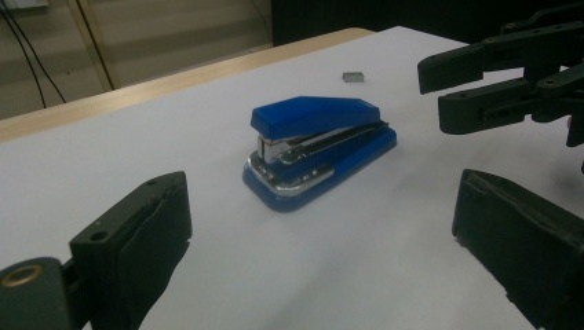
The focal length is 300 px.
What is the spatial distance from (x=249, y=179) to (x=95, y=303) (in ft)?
0.517

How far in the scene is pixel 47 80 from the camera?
42.04 inches

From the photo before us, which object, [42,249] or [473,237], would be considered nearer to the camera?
[473,237]

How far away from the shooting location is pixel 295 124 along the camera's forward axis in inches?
7.37

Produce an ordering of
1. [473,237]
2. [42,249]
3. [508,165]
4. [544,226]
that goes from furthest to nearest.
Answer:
1. [508,165]
2. [42,249]
3. [473,237]
4. [544,226]

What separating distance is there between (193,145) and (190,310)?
0.146 meters

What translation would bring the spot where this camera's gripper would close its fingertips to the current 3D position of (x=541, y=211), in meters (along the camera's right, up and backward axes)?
(0.048, -0.003, 0.046)

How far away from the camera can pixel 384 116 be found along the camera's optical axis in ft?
0.995

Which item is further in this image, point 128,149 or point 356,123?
point 128,149

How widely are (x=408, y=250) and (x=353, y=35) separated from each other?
505 mm

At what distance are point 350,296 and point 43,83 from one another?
1345 millimetres

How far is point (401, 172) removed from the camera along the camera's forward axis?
236 mm

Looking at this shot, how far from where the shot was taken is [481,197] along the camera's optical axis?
8.1cm

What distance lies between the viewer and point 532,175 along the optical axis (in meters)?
0.237

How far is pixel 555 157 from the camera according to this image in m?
0.255

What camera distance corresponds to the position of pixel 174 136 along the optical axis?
0.269 metres

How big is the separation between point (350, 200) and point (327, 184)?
2.0 centimetres

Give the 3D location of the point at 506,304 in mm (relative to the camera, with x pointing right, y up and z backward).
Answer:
(113, -74, -156)

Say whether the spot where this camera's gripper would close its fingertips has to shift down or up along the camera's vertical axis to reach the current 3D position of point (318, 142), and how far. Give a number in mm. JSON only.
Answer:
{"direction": "up", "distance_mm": 24}

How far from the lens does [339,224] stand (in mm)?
195

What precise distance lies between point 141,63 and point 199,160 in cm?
130.5

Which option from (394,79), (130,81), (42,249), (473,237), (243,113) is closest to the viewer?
(473,237)

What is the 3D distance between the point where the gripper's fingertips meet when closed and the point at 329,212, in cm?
9.4

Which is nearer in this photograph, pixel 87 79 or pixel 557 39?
pixel 557 39

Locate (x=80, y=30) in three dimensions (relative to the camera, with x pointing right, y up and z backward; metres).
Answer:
(-0.792, 0.504, -1.109)

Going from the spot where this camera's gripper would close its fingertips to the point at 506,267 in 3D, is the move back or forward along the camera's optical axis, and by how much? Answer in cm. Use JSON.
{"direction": "back", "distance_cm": 3.9}

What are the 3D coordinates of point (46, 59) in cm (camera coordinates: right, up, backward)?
(-88.6, 38.0, -106.7)
